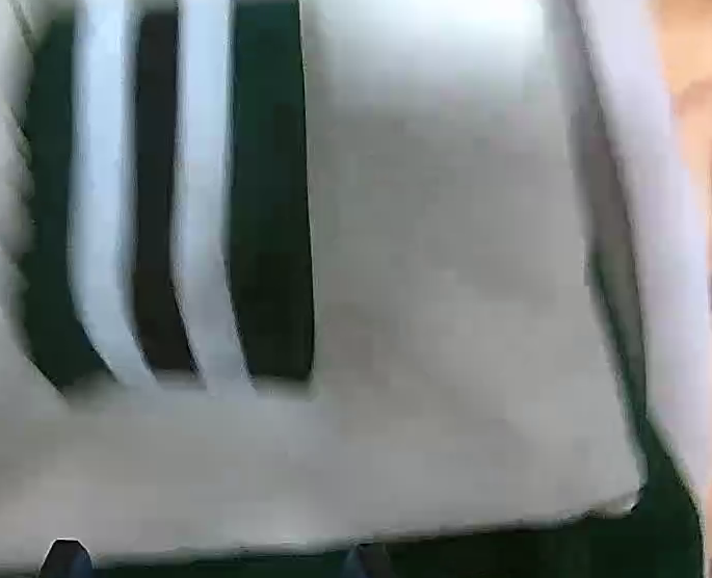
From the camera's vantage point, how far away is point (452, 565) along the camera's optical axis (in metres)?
0.166

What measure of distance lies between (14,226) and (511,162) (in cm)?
15.0

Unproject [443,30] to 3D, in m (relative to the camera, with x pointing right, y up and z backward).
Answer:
(0.030, 0.082, -0.189)

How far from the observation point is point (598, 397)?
182 mm

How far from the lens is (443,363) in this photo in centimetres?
17.8

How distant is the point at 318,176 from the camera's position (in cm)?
17.9

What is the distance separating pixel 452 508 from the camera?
0.562ft

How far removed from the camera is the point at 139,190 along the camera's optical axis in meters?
0.172

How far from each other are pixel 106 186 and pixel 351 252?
73 mm

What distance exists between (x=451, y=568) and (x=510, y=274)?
86 millimetres

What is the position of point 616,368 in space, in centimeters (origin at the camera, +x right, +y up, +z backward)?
(8.2, -2.2, -18.4)

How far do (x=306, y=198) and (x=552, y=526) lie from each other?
4.72 inches

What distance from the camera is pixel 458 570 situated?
0.545 feet

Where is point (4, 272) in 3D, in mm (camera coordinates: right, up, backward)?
(-102, 7, -165)

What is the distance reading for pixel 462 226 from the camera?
18.3 centimetres

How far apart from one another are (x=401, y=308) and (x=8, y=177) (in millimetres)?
124

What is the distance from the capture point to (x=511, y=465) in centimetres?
17.6
